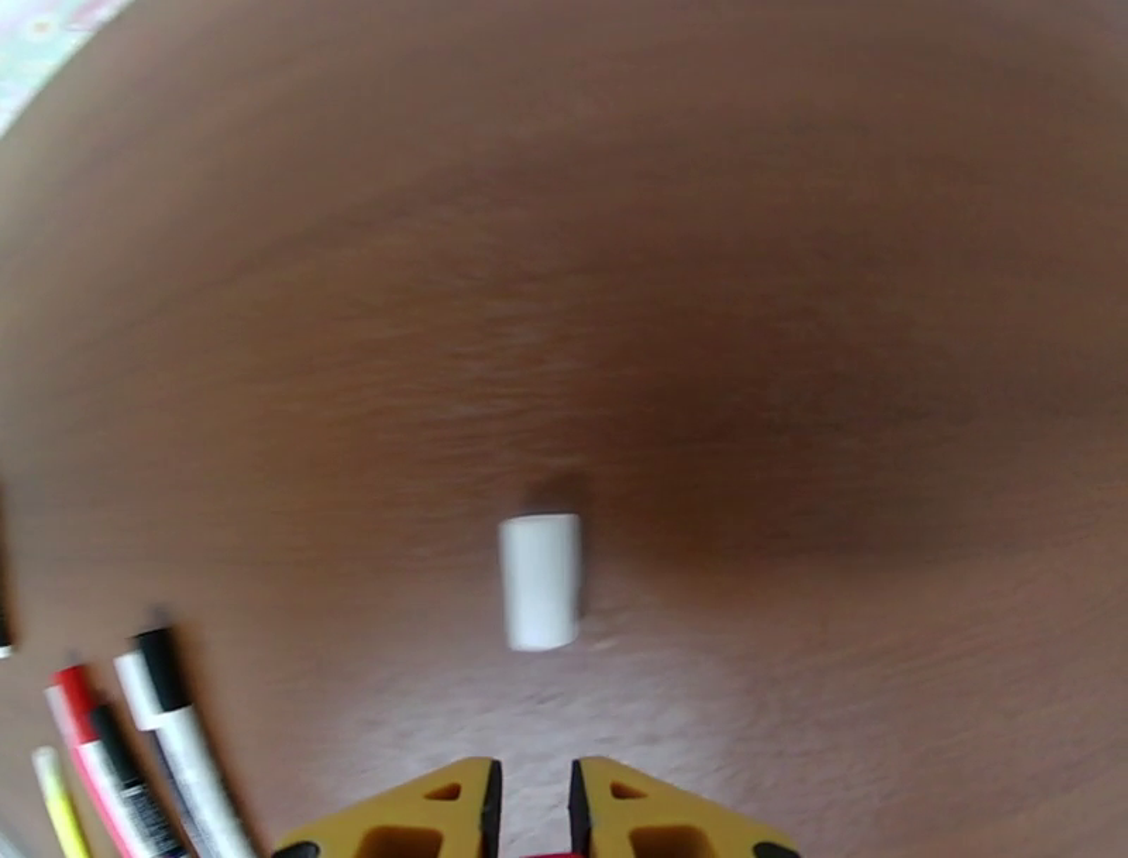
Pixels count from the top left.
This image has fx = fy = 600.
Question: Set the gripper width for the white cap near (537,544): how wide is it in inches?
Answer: Probably around 0.7 inches.

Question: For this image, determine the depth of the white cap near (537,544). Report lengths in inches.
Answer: 5.6 inches.

